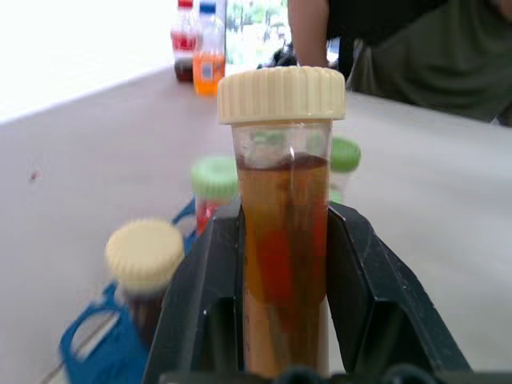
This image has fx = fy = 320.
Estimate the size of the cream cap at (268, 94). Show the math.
Actual span ≈ 3.1 cm
Endpoints: (218, 96), (344, 92)
Apparent span = sqrt((344 - 218)^2 + (96 - 92)^2) = 126 px
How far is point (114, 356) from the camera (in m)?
0.184
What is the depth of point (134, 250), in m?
0.143
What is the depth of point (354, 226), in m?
0.079
